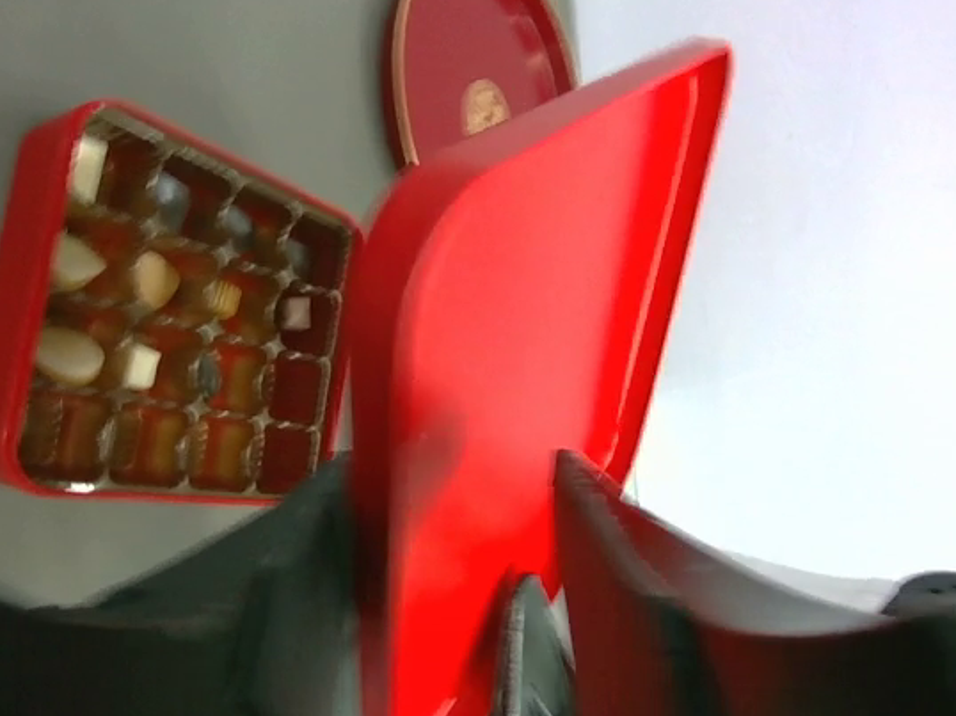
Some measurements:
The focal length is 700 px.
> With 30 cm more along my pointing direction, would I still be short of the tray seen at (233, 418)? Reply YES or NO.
NO
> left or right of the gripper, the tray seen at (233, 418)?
Left
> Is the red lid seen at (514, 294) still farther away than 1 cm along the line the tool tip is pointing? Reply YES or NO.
YES
